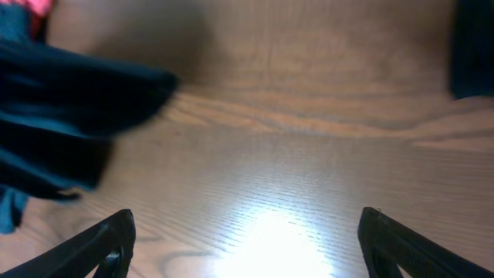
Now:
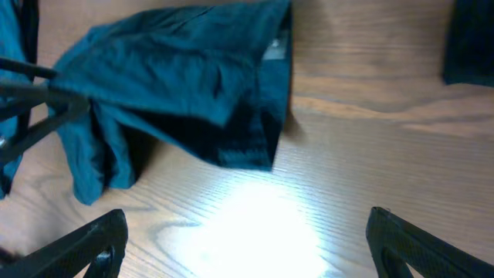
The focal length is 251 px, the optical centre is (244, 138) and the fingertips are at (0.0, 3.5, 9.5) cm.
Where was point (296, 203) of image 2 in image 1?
[307, 229]
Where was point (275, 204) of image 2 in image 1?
[285, 230]
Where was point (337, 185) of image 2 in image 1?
[348, 209]
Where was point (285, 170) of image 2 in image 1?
[292, 194]
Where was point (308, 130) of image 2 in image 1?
[313, 152]
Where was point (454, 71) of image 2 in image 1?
[463, 84]
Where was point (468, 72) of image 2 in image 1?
[477, 86]
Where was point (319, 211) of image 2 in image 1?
[331, 236]
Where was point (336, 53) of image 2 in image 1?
[337, 73]
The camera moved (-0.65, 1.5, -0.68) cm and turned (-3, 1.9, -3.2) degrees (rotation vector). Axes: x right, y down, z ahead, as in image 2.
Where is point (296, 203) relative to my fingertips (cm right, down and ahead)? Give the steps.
In image 1: (307, 229)
Lens distortion: small
Without the rotation = (307, 229) rotated by (3, -1.9, 3.2) degrees = (293, 217)
Parallax in y = 217 - 203 = 14 px
Pixels from centre = 217 - 138 = 79 px
Depth = (focal length * move down - pixels from centre * move ahead) / parallax = (251 * 1.5 - 79 * (-0.68)) / 14 = (376.5 - (-53.72)) / 14 = 430.22 / 14 = 30.7 cm
Right of the camera = (x - centre x) * depth / focal length = (296 - 244) * 30.7 / 251 = 6.4 cm
Down from the camera = (y - centre y) * depth / focal length = (203 - 138) * 30.7 / 251 = 8.0 cm
Offset = (right, down, depth) - fingertips = (6.4, 8.0, 30.7) - (0.0, 3.5, 9.5) = (6.4, 4.5, 21.2) cm
Would the fingertips close on that exact spot? no
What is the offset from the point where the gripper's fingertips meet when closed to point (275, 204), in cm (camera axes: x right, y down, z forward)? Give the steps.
In image 1: (285, 230)
Lens distortion: small
Without the rotation = (285, 230) rotated by (3, -1.9, 3.2) degrees = (271, 217)
Parallax in y = 217 - 204 = 13 px
Pixels from centre = 217 - 138 = 79 px
Depth = (focal length * move down - pixels from centre * move ahead) / parallax = (251 * 1.5 - 79 * (-0.68)) / 13 = (376.5 - (-53.72)) / 13 = 430.22 / 13 = 33.1 cm
Right of the camera = (x - centre x) * depth / focal length = (275 - 244) * 33.1 / 251 = 4.1 cm
Down from the camera = (y - centre y) * depth / focal length = (204 - 138) * 33.1 / 251 = 8.7 cm
Offset = (right, down, depth) - fingertips = (4.1, 8.7, 33.1) - (0.0, 3.5, 9.5) = (4.1, 5.2, 23.6) cm
Would the fingertips close on that exact spot? no
